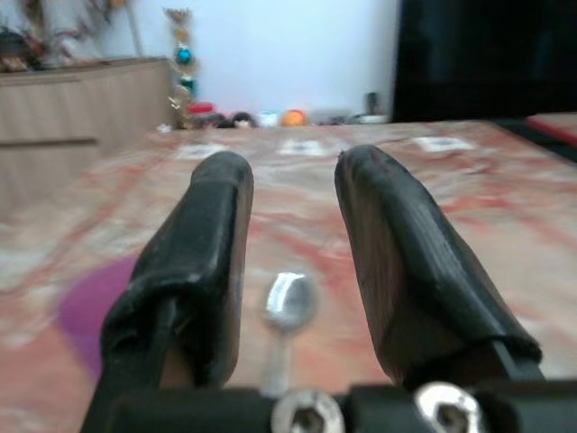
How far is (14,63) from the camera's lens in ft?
2.86

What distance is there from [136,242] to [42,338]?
146 millimetres

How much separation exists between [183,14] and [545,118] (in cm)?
115.9

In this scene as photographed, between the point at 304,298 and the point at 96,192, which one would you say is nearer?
the point at 304,298

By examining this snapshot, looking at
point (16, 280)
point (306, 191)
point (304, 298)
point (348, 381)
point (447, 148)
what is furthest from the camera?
point (447, 148)

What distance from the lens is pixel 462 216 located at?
424 millimetres

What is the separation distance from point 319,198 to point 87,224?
30.2cm

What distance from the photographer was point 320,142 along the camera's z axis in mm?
778

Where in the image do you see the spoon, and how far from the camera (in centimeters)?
[288,306], 27.4 centimeters

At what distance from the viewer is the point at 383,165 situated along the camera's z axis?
8.3 cm

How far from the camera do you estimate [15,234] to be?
1.423ft

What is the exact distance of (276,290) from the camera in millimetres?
293

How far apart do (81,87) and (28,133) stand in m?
0.20

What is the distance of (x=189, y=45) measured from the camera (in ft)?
4.27

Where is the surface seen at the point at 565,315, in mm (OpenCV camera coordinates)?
(213, 77, 271)

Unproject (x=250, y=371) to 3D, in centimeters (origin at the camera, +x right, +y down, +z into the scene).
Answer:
(-2.5, 10.4, 23.6)

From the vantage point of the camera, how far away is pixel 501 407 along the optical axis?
54 mm

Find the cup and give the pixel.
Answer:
(95, 311)

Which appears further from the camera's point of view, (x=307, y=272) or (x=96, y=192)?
(x=96, y=192)
